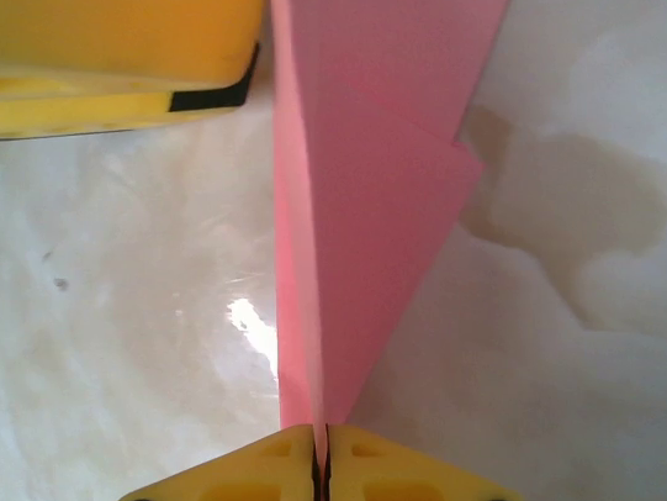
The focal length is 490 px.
Distance of the spot at pixel (464, 381) from the lens? Use centimeters. Round it.
Answer: Roughly 10 cm.
Could you estimate how far the spot at pixel (422, 380) is from the camera? Use centimeters. Round it.
Answer: Roughly 10 cm.
Where along the depth axis is the spot at pixel (112, 125), counting from the camera? Use centimeters. Round it.
Answer: Roughly 10 cm.
